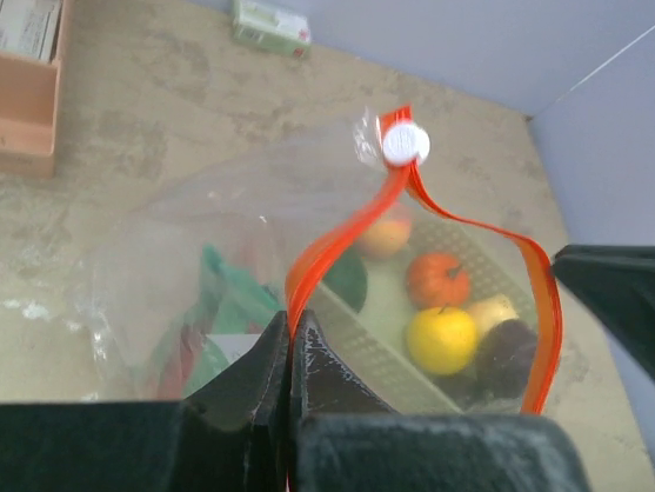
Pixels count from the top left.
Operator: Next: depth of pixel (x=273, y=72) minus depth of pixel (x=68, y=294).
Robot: 0.242 m
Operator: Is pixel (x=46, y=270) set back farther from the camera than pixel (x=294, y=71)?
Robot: no
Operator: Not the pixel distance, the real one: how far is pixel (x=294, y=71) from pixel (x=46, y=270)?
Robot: 0.432 m
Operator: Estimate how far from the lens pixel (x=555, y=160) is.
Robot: 0.925 m
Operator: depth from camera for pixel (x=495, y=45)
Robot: 0.785 m
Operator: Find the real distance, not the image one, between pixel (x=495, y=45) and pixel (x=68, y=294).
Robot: 0.755 m
